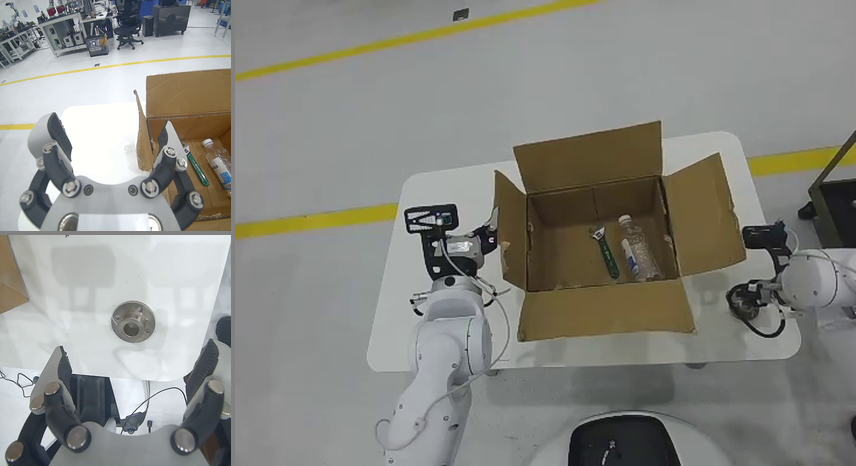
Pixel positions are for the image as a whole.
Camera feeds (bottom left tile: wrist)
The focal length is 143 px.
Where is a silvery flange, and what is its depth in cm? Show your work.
Pixel: (132, 325)
Edges: (111, 321), (154, 321)
Span in the image = 154 - 111 = 43 px
True span ≈ 5.6 cm
Distance = focal length * true span / span in the image = 143 * 5.6 / 43 = 18.6 cm
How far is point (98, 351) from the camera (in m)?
0.219
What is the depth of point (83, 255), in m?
0.152
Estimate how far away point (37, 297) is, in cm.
18.4
